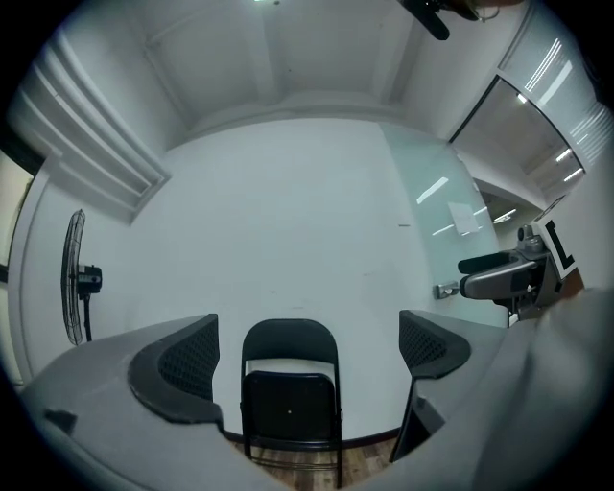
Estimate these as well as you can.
estimated 3D distance, point (231,210) to point (270,277): 49 centimeters
spatial distance point (317,152) to point (285,363): 131 centimeters
point (285,363) camera range: 59 centimeters
point (427,257) z distance from camera: 71 centimeters
straight-line distance point (427,257) to point (419,236): 13 centimeters
point (317,152) distance from viewpoint: 95 centimeters
